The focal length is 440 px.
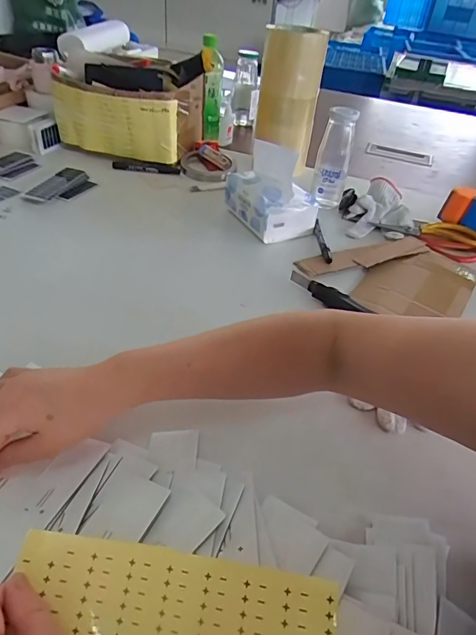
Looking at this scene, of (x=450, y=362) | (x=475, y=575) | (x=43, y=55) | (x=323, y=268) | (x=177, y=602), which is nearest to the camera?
(x=177, y=602)

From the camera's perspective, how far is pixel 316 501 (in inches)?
14.68

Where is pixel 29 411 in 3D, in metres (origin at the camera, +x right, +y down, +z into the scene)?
(-0.156, 0.070, 0.326)

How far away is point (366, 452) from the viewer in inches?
16.45

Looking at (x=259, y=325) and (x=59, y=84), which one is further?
(x=59, y=84)

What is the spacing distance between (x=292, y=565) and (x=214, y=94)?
92.5 cm

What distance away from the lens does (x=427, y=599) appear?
0.30 m

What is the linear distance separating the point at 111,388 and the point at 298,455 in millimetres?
185

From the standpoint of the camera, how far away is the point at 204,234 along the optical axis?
705 millimetres

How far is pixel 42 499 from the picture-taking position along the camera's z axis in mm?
345

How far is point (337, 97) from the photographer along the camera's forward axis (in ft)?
4.57

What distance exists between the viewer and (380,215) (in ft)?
2.50

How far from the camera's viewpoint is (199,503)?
1.110 feet

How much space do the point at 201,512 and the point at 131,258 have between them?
414mm

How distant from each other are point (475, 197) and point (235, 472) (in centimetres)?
63.2

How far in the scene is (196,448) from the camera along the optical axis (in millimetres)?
391

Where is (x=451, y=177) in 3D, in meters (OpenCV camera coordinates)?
(0.478, -0.311, 0.975)

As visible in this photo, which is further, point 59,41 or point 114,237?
point 59,41

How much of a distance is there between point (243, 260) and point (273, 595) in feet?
1.51

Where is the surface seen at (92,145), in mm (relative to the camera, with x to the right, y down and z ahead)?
(-296, -348, 885)

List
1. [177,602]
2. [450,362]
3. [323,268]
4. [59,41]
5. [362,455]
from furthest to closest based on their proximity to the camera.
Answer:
[59,41], [323,268], [362,455], [450,362], [177,602]

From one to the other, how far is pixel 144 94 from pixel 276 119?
0.25 m

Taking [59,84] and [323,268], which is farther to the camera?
[59,84]
